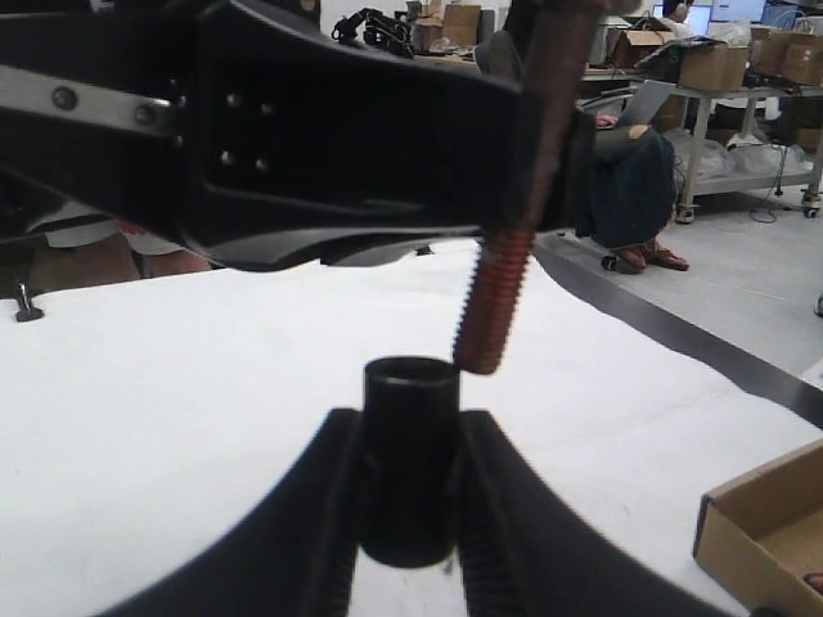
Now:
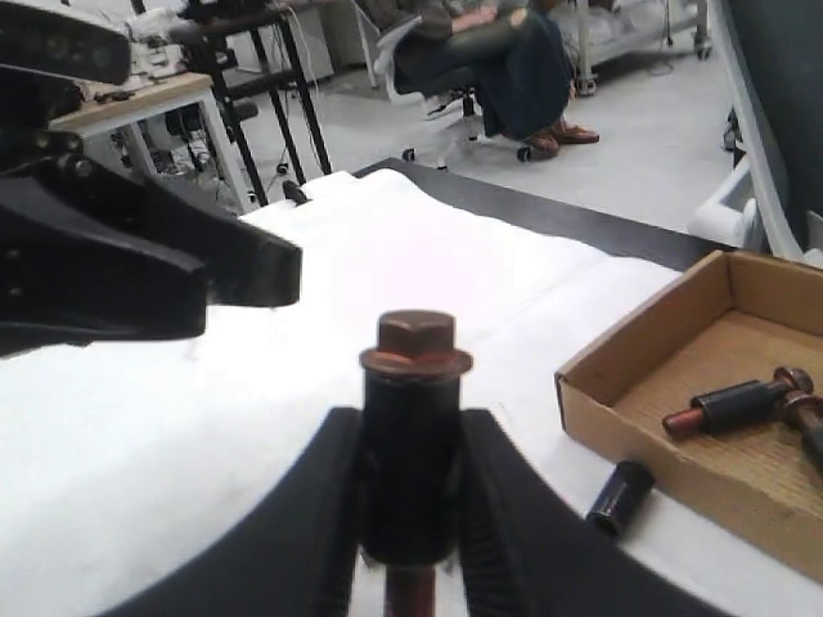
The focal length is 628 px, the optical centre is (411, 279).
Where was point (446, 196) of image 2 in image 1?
[566, 282]
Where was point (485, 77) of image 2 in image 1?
[590, 179]
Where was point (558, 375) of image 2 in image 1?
[707, 499]
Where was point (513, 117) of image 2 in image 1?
[608, 225]
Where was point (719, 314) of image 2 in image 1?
out of view
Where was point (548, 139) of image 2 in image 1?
[637, 255]
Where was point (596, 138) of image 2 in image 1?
[685, 266]
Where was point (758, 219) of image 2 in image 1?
out of view
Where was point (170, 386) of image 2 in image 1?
[285, 392]
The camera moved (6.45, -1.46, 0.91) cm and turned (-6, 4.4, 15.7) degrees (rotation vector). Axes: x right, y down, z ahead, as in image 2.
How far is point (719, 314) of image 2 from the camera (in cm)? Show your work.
In image 1: out of view, so can't triangulate
Depth: about 39.6 cm
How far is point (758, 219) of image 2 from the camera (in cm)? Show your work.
In image 1: out of view, so can't triangulate
Depth: about 76.5 cm
